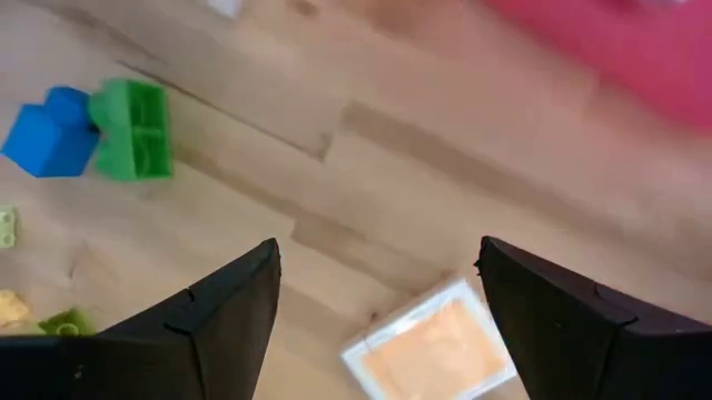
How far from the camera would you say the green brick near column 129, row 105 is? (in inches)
9 in, roughly.
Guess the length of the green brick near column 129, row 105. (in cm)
Looks like 6 cm.
